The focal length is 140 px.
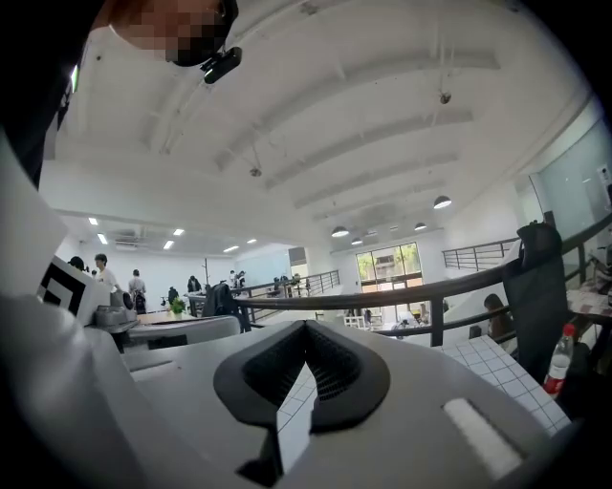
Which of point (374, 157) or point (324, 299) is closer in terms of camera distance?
point (324, 299)

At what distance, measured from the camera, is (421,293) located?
0.58 m

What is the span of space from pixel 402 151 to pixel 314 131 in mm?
2168

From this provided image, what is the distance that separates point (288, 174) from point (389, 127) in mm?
2467

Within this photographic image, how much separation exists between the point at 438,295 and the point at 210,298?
1657 mm

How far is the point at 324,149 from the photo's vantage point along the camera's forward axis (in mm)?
2735

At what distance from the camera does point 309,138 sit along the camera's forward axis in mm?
2426

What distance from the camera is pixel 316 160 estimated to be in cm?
295.6

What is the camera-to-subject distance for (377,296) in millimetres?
681

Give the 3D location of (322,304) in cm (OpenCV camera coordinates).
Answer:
(9.1, 33.4, 81.8)

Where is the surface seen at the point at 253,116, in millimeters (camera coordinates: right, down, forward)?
(-820, -2010, 1704)

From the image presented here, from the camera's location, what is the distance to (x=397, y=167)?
3.19 meters

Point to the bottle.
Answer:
[560,358]

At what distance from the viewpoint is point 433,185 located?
3495 millimetres

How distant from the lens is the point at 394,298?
63.7 cm

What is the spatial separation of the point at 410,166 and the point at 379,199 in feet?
4.74
